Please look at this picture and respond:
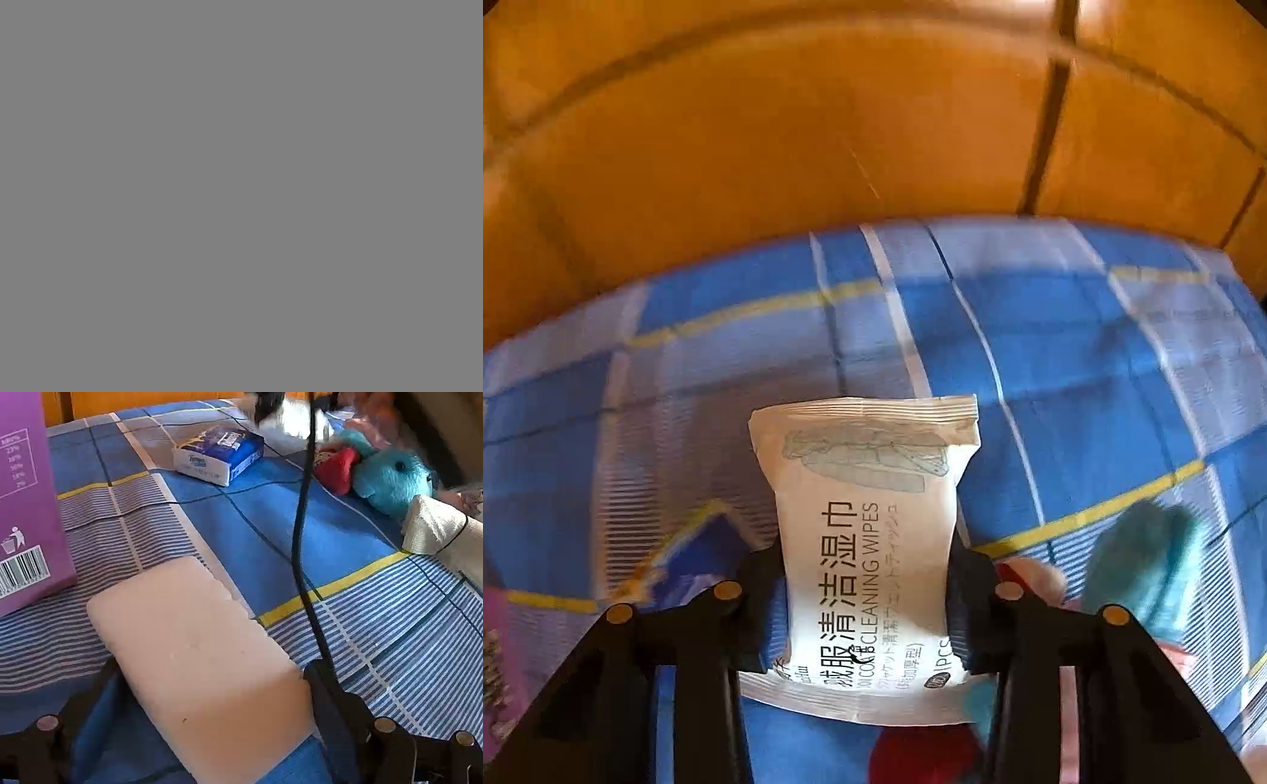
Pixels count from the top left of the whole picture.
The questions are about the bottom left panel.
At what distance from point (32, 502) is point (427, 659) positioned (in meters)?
0.22

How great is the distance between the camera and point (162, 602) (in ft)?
0.41

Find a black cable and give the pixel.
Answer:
[298,534]

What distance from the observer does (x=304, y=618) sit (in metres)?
0.16

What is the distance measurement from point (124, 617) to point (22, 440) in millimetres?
86

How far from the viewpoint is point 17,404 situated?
0.07 metres

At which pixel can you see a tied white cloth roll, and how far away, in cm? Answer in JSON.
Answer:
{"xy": [456, 535], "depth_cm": 18.8}

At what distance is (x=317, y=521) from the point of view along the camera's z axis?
0.22 meters

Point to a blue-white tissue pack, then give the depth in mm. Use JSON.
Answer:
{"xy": [217, 452], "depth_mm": 225}

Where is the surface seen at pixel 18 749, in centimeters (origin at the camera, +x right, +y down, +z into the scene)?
(-5.9, 4.5, 5.6)

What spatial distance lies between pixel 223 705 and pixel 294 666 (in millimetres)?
32

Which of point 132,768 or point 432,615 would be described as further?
point 432,615

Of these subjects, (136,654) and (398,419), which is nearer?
(136,654)

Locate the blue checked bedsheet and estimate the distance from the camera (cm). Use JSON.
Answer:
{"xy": [388, 633], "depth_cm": 15.8}

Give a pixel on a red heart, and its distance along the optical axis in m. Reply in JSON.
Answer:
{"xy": [337, 469], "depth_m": 0.226}

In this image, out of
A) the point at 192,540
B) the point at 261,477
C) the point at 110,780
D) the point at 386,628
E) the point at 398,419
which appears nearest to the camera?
the point at 110,780

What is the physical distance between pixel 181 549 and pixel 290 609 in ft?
0.25

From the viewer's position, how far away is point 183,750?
0.295 feet

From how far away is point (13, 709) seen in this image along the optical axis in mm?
98

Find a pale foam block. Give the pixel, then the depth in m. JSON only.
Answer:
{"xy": [203, 673], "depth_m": 0.107}

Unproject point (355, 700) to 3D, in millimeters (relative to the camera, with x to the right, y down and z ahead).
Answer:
(37, 36, 86)

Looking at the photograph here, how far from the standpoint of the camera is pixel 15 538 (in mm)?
107

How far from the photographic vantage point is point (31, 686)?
108mm
